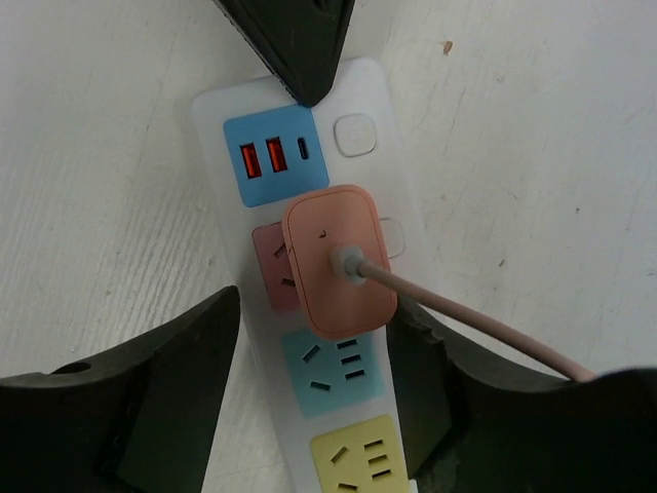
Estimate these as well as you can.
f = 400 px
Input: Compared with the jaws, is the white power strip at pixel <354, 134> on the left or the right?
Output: Right
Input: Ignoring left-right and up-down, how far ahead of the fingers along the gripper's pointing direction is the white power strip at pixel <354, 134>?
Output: ~2.0 in
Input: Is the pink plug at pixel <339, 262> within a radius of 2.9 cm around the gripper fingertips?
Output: No
